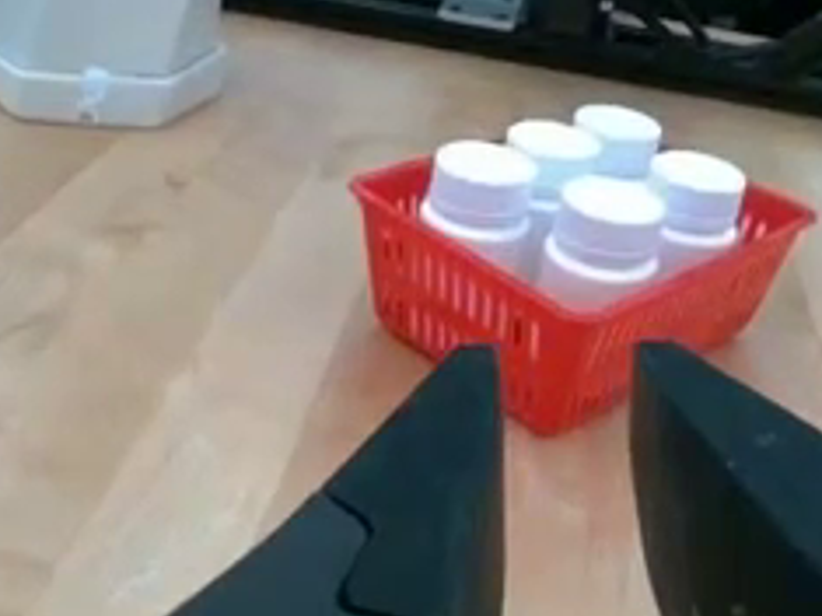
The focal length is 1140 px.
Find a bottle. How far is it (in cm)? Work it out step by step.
Pixel: (603, 250)
Opposite edges: (545, 240), (657, 247)
Span in pixels = sqrt((657 - 545)^2 + (247 - 240)^2) = 112 px
Physical span: about 3.8 cm
Distance from the camera = focal length * physical span / span in pixels = 1140 * 3.8 / 112 = 38.7 cm
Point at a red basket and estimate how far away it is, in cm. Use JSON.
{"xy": [456, 302], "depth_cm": 38.4}
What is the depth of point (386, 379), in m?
0.398
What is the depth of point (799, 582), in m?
0.066
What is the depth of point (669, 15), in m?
0.756
